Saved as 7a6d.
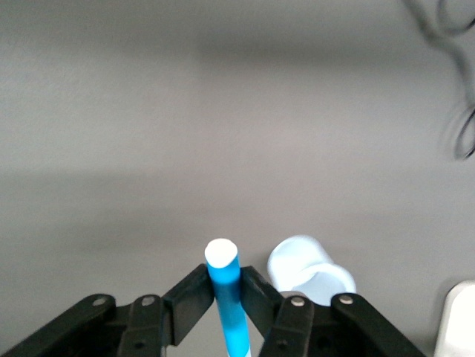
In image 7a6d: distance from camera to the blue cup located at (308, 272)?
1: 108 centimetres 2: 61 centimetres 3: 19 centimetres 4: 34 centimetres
4
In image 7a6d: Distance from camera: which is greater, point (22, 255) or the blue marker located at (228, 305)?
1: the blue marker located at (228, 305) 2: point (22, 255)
2
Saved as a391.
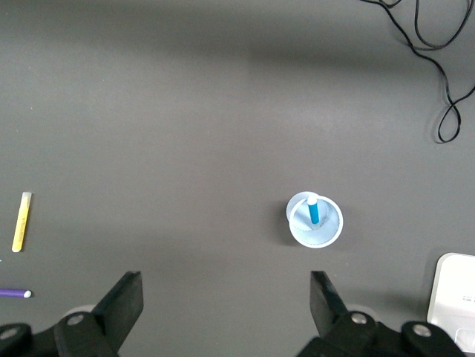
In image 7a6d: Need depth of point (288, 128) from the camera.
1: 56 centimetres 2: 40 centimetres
2
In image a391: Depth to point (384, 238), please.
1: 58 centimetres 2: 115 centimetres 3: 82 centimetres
1
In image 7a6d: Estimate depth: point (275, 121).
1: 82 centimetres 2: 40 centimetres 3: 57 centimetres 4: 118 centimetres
2
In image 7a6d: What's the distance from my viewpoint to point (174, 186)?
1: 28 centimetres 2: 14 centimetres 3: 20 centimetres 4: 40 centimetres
4
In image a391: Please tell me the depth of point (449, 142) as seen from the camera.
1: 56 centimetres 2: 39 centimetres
1
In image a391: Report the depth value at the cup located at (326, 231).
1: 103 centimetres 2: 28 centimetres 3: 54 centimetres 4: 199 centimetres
3
